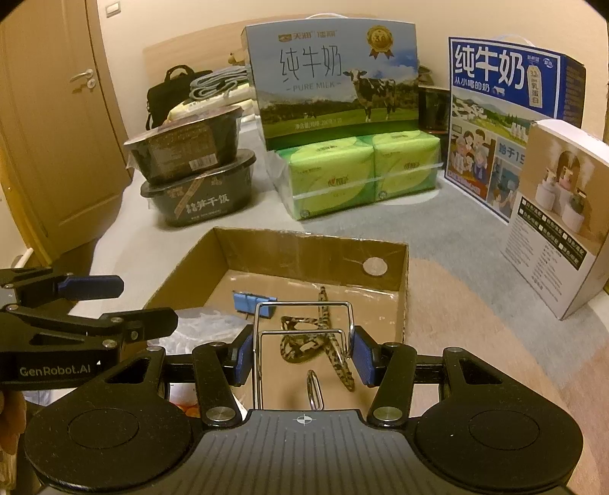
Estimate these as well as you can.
The z-distance from the camera to point column 287, row 254 is 299 mm.
Of point column 226, row 31 and point column 322, row 112, the lower depth value goes to point column 322, row 112.
In the real scene, point column 226, row 31 and point column 473, row 246 are separated by 1446 mm, point to point.
